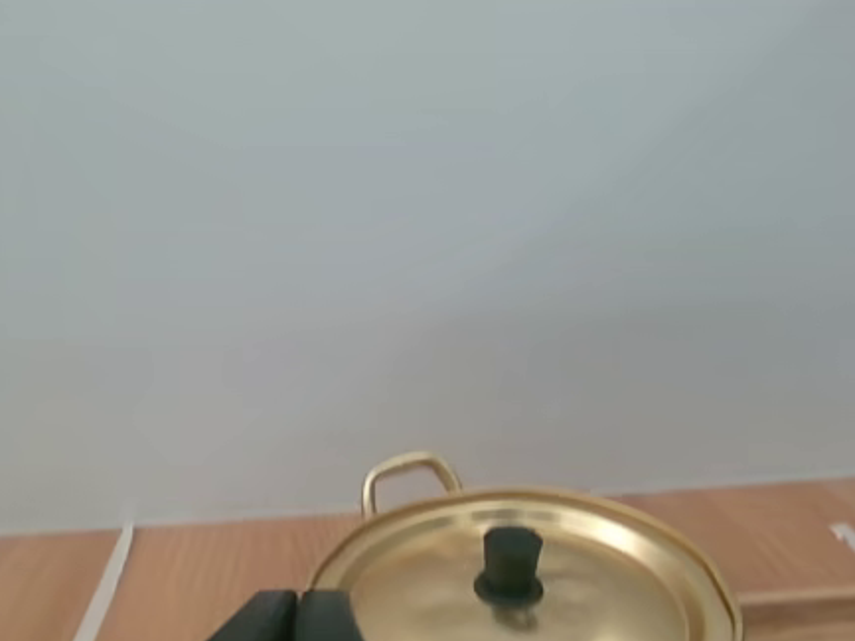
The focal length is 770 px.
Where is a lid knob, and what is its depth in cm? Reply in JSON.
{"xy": [508, 582], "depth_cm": 29.9}
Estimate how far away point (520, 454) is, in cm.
51.3
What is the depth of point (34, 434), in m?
0.491
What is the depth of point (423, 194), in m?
0.438
